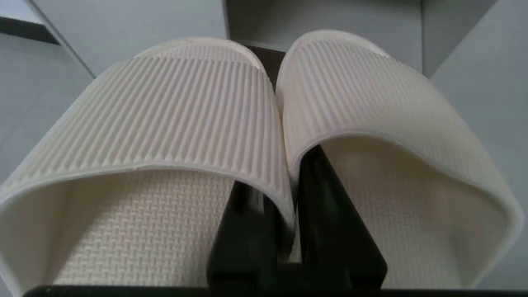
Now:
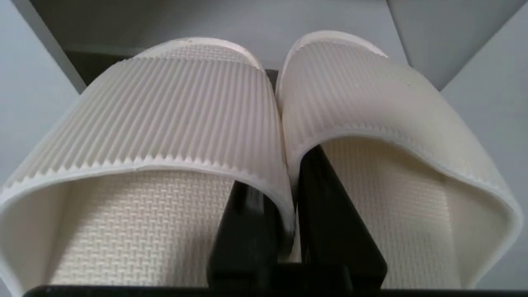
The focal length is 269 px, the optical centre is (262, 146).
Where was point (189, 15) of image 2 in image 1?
[289, 19]
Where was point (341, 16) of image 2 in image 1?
[386, 26]
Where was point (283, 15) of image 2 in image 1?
[347, 23]
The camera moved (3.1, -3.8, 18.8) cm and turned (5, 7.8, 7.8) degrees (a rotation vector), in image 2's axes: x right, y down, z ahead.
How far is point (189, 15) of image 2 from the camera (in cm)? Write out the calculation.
In image 1: (289, 19)
Lens distortion: small
Corrected for the turn = (289, 19) rotated by (-5, -7.8, -7.8) degrees = (237, 47)
Shift in x = 237 - 189 = 48 px
Pixels from centre = 237 - 262 = -25 px
Depth = (focal length × move right - pixels from centre × move ahead) / shift = (269 × 3.1 - (-25) × 18.8) / 48 = (833.9 - (-470)) / 48 = 1303.9 / 48 = 27.2 cm
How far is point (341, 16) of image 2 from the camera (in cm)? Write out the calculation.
In image 1: (386, 26)
Lens distortion: small
Corrected for the turn = (386, 26) rotated by (-5, -7.8, -7.8) degrees = (326, 46)
Shift in y = 46 - 16 = 30 px
Pixels from centre = 46 - 146 = -100 px
Depth = (focal length × move down - pixels from centre × move ahead) / shift = (269 × (-3.8) - (-100) × 18.8) / 30 = (-1022.2 - (-1880)) / 30 = 857.8 / 30 = 28.6 cm
